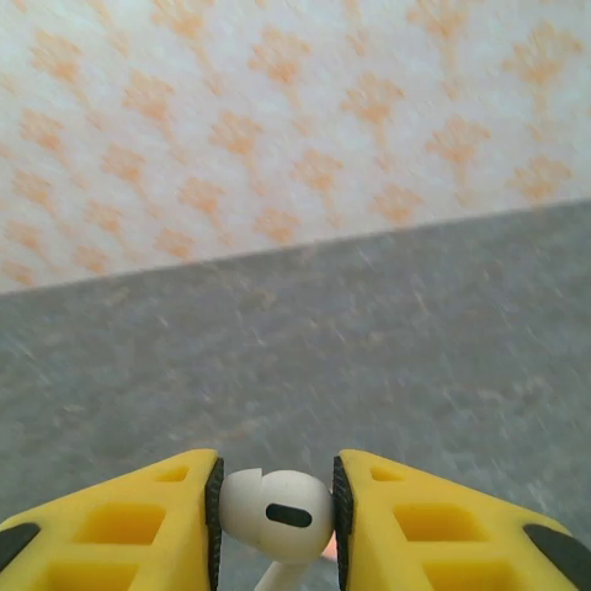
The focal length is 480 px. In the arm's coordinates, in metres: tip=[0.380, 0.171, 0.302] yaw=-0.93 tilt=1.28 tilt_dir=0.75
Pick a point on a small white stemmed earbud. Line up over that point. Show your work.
Small white stemmed earbud: pixel (278, 511)
Where the gripper would land: (281, 472)
Error right in the picture ≈ 0.001 m
Error up in the picture ≈ -0.009 m
Picture right, in the arm's axes = (cos(yaw), sin(yaw)) = (cos(-0.93), sin(-0.93)) = (0.598, -0.802)
Picture up, in the arm's axes = (-sin(yaw), cos(yaw)) = (0.802, 0.598)
Move = error right · picture right + error up · picture up = 0.001 · (0.598, -0.802) + (-0.009) · (0.802, 0.598) = (-0.007, -0.006) m
Target = tip + move = (0.380, 0.171) + (-0.007, -0.006) = (0.373, 0.165) m
Length of the move = √((-0.007)² + (-0.006)²) = 0.009 m
Already lined up (within 0.02 m)? 0.009 < 0.02, so yes
